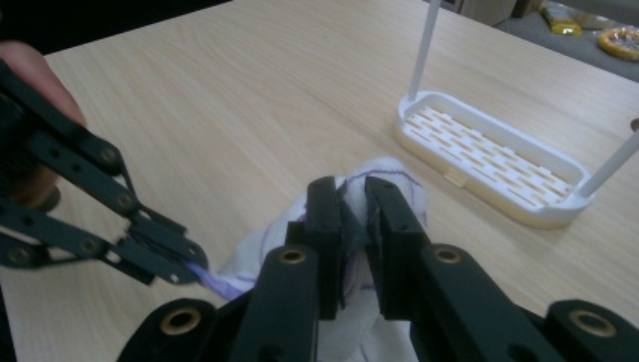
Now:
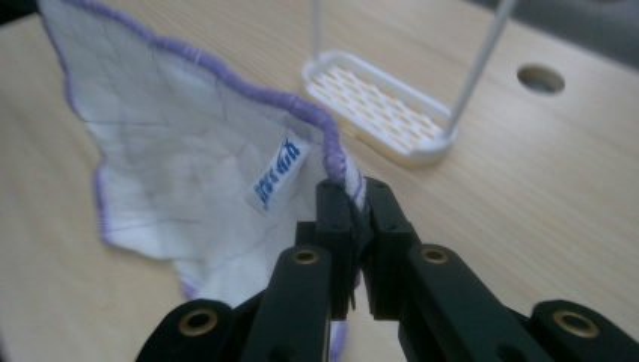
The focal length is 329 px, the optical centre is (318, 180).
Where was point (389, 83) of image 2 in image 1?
[496, 128]
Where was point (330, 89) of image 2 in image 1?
[427, 131]
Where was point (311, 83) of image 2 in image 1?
[405, 123]
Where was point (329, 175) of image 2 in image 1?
moved
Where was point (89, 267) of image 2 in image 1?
hidden
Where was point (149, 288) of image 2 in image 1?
out of view
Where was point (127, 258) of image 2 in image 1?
hidden
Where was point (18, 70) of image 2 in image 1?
[83, 91]
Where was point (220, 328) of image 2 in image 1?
on the gripper
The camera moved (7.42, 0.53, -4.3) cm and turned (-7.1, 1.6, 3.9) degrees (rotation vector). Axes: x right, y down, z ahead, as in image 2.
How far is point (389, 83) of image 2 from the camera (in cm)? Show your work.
Same point in image 1: (496, 128)
Lens distortion: small
Without the rotation = (496, 128) rotated by (7.1, -1.6, -3.9) degrees = (484, 74)
Disparity in x = 484 - 389 = 95 px
Pixels from centre = 484 - 318 = 166 px
Depth = (focal length × move right - pixels from centre × move ahead) / disparity = (329 × 7.42 - 166 × (-4.3)) / 95 = (2441.18 - (-713.8)) / 95 = 3154.98 / 95 = 33.2 cm
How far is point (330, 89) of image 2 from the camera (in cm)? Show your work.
Same point in image 1: (427, 131)
Lens distortion: small
Without the rotation = (427, 131) rotated by (7.1, -1.6, -3.9) degrees = (415, 82)
Disparity in x = 415 - 330 = 85 px
Pixels from centre = 415 - 318 = 97 px
Depth = (focal length × move right - pixels from centre × move ahead) / disparity = (329 × 7.42 - 97 × (-4.3)) / 85 = (2441.18 - (-417.1)) / 85 = 2858.28 / 85 = 33.6 cm
